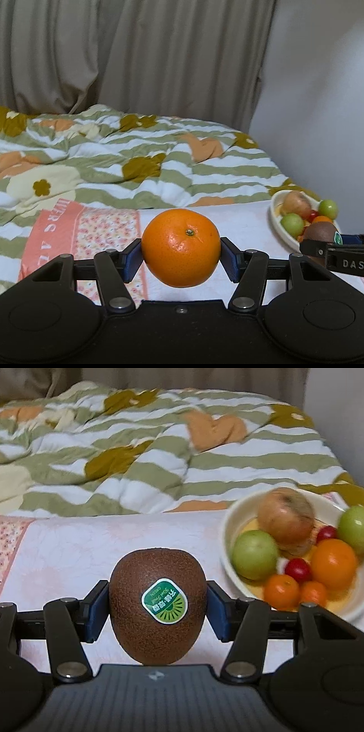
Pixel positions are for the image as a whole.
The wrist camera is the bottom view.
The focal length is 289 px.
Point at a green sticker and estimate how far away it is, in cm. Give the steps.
Position in the image: (163, 601)
Edges: (150, 585), (181, 619)
Size in pixels = √((181 − 150)² + (619 − 585)²) = 46 px
Real size ≈ 1.9 cm
Depth = focal length × real size ÷ size in pixels = 289 × 1.9 ÷ 46 = 11.9 cm
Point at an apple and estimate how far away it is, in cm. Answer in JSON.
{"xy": [255, 554], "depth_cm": 27.0}
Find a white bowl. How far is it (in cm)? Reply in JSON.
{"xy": [359, 601], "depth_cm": 23.8}
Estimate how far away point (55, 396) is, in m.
1.30
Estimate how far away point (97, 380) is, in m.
1.30
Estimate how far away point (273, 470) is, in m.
0.74
